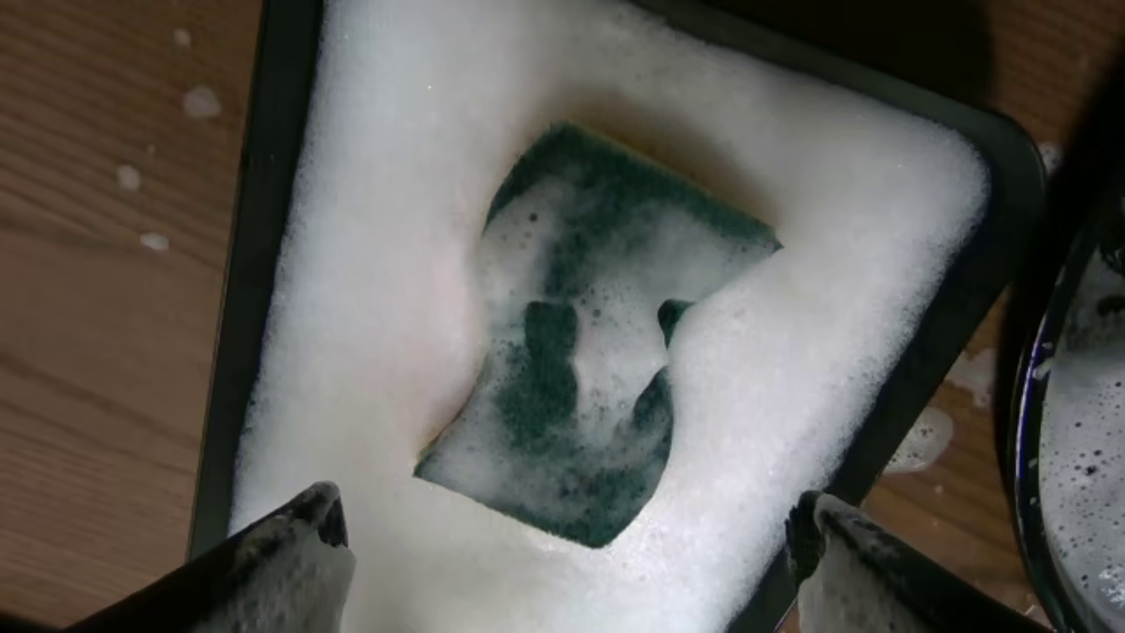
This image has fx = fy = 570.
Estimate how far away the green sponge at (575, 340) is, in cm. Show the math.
Real span ~ 11.9 cm
Edges: (490, 507), (664, 169)
Span in the image = sqrt((664 - 490)**2 + (507 - 169)**2) = 380 px
Depth = focal length * real span / span in the image = 570 * 11.9 / 380 = 17.9 cm
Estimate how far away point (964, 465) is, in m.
0.202
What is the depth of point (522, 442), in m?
0.179
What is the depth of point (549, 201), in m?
0.155
